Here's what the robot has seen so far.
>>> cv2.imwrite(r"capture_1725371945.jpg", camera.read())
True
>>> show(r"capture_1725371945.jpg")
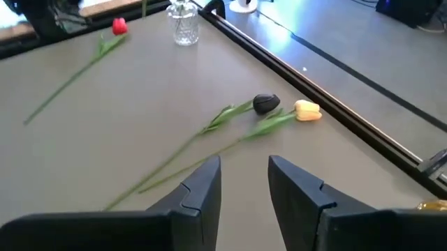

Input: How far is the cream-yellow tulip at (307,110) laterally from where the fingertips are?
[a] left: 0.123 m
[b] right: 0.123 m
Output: [b] right: 0.123 m
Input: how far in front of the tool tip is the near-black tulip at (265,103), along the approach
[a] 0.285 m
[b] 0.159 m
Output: [a] 0.285 m
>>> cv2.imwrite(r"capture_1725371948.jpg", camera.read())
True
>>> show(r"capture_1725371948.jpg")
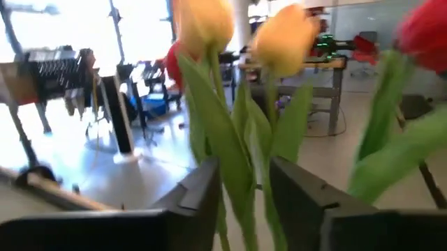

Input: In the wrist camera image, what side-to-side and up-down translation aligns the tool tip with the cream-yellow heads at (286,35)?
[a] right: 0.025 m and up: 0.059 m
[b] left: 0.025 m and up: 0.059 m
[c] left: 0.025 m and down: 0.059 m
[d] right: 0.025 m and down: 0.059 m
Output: [a] right: 0.025 m and up: 0.059 m
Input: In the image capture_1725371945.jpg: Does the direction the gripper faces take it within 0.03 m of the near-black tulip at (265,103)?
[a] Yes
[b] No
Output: [b] No
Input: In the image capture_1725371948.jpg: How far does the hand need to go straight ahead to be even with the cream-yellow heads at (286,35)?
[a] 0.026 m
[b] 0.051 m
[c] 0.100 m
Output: [b] 0.051 m
